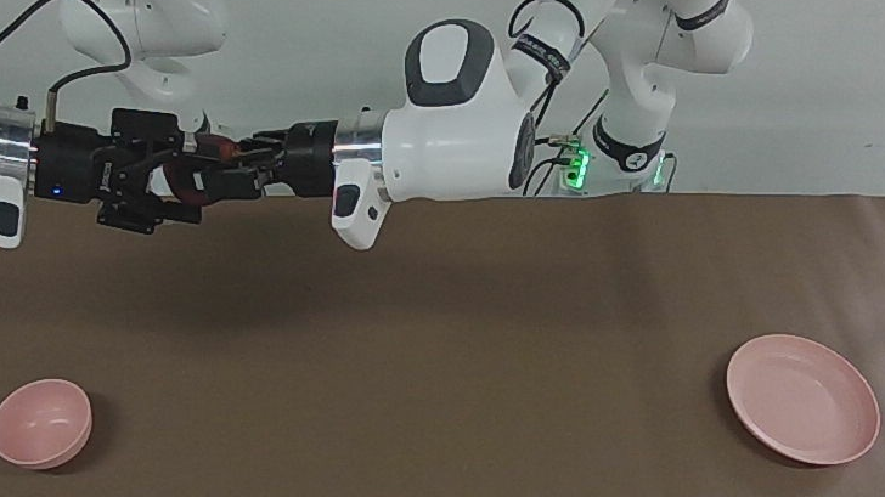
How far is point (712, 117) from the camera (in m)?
1.909
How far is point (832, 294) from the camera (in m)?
1.133
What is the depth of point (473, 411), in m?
1.009
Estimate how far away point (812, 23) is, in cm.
169.8
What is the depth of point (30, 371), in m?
1.033
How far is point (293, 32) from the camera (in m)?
1.690
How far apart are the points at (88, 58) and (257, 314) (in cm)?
46.4
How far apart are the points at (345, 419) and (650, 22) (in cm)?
74.6
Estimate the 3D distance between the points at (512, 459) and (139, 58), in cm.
82.3
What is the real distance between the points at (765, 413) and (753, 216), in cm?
38.2
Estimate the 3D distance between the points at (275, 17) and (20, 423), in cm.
110.0
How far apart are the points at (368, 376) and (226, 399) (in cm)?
19.7
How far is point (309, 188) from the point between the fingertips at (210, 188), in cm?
11.8
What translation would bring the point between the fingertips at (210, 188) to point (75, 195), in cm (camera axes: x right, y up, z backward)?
-11.0, -2.0, 7.2
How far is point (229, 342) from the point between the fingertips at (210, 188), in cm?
34.1
